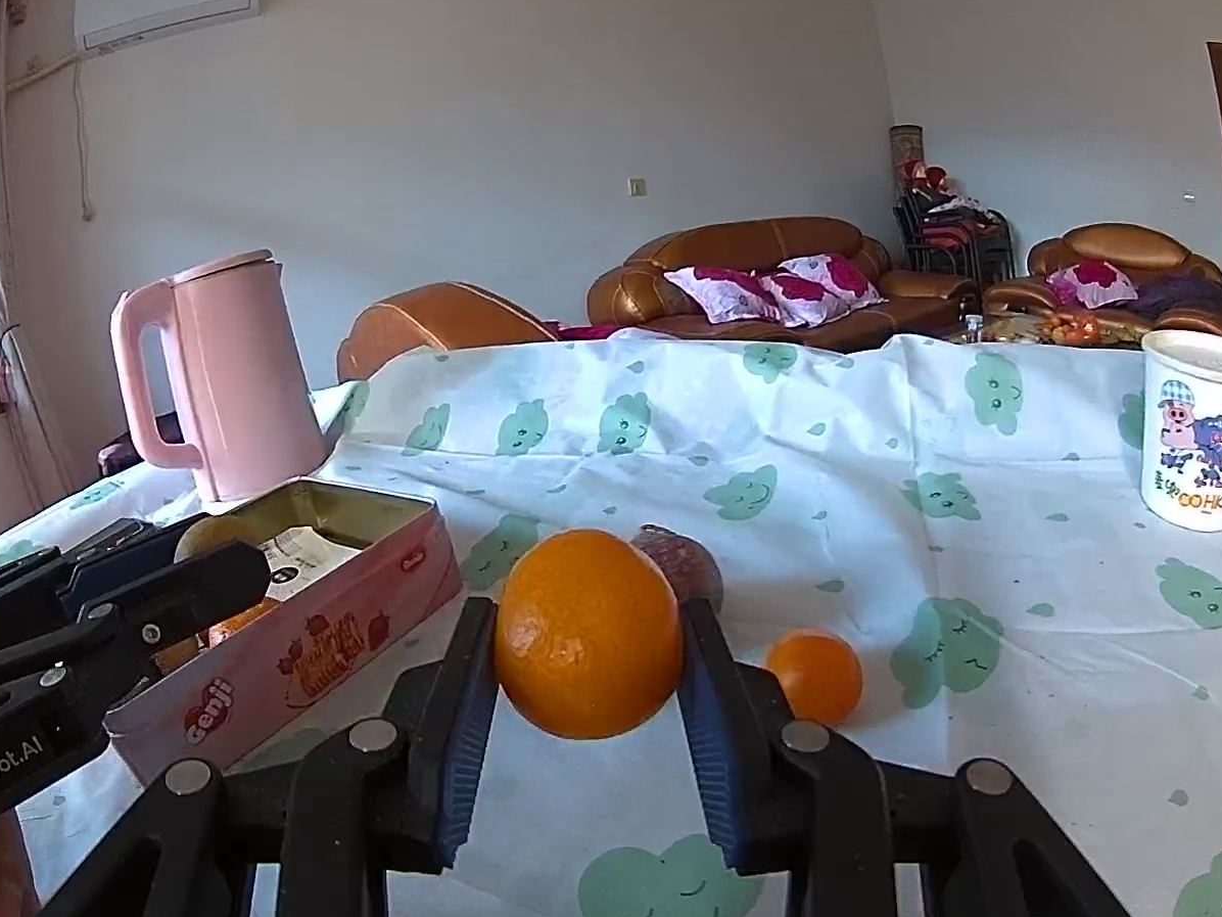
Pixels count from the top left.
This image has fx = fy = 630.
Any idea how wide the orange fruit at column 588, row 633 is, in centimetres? roughly 3.2 centimetres
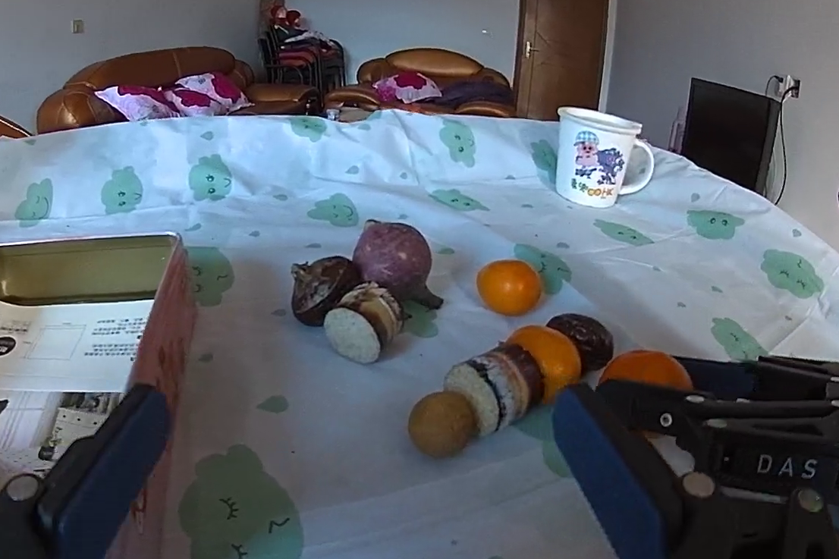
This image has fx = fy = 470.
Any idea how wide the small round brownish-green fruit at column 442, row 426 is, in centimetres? roughly 2.7 centimetres
